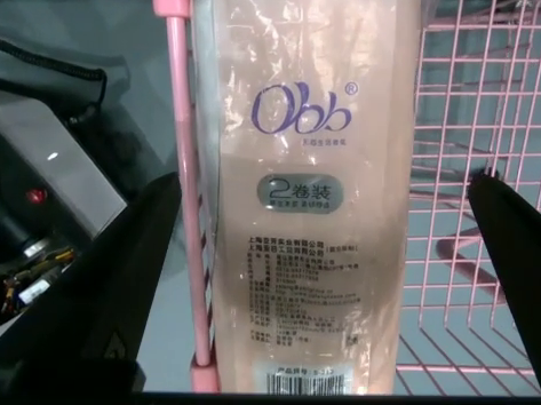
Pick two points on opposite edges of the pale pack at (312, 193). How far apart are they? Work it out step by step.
Real span: about 7.0 cm
Edge pixels: (211, 193), (408, 193)
Apparent span = 408 - 211 = 197 px
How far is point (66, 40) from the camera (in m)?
0.772
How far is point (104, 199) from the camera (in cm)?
65.6
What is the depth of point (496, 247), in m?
0.111
